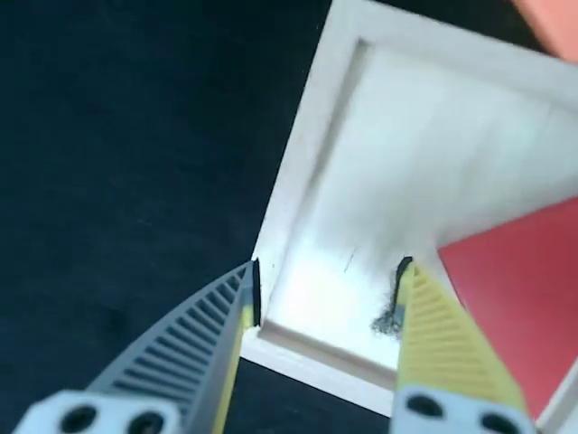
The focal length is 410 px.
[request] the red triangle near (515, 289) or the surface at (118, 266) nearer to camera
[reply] red triangle near (515, 289)
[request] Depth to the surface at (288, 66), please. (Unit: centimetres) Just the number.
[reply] 12.1
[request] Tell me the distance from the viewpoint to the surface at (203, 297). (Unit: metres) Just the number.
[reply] 0.108
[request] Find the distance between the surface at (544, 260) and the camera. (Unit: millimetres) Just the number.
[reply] 123
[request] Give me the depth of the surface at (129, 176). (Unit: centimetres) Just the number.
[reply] 13.9
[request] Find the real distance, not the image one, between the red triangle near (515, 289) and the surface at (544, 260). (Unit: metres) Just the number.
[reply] 0.012
